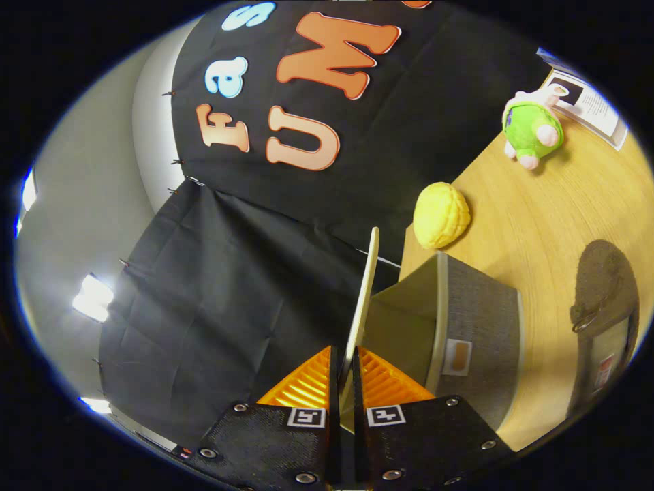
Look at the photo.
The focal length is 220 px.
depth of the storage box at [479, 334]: 0.168 metres.
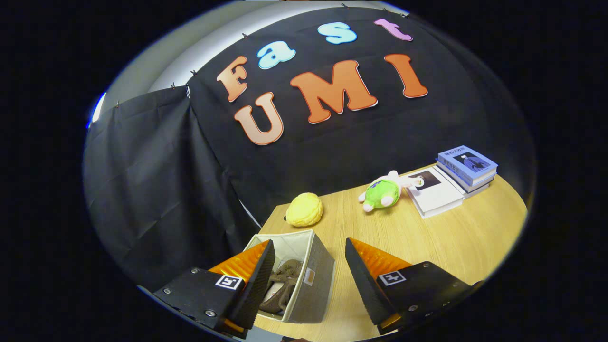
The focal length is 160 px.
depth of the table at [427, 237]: 0.293 metres.
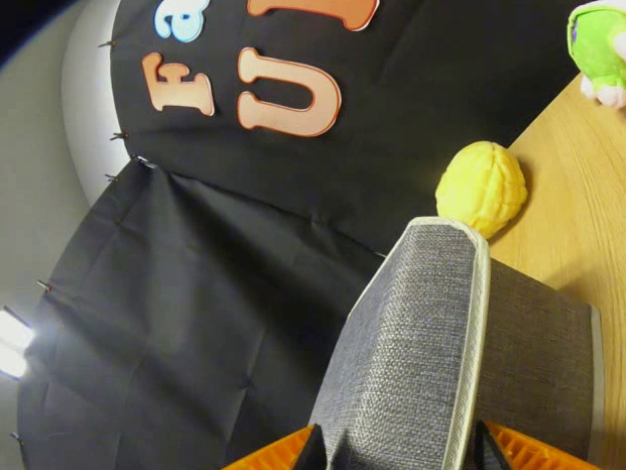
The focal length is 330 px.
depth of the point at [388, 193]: 0.919 metres.
